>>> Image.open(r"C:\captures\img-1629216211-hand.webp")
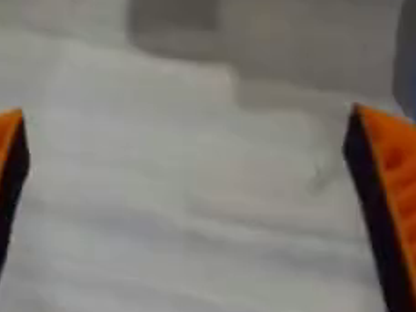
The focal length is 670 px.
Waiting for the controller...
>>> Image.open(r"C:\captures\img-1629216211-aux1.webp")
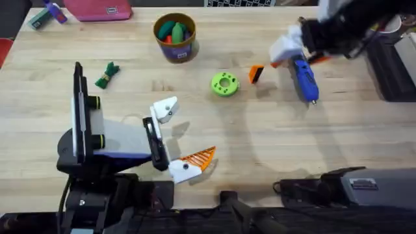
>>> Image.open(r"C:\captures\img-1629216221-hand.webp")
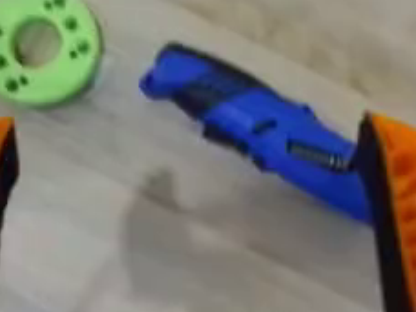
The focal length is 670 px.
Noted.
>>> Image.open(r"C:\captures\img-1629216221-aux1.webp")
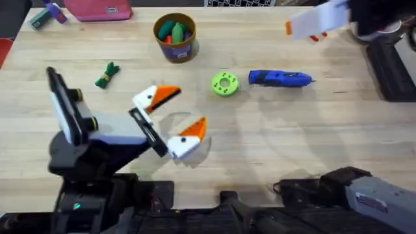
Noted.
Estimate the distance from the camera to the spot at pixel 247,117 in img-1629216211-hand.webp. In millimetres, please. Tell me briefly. It's about 364 millimeters away.
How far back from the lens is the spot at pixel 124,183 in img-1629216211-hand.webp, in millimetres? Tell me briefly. Its depth is about 389 millimeters.
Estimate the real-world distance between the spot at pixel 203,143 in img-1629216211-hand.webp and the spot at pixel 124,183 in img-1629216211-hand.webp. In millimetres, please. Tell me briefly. It comes to 54 millimeters.
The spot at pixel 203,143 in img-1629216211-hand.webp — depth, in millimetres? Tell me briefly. 373 millimeters or so.
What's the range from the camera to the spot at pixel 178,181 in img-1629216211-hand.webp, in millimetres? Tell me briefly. Maybe 385 millimeters.
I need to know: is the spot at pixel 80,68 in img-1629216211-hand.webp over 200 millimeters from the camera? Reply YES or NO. YES.
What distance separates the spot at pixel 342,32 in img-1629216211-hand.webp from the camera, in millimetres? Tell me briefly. Around 338 millimeters.
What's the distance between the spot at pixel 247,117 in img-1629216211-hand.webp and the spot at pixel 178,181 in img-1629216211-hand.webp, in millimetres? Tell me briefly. 57 millimeters
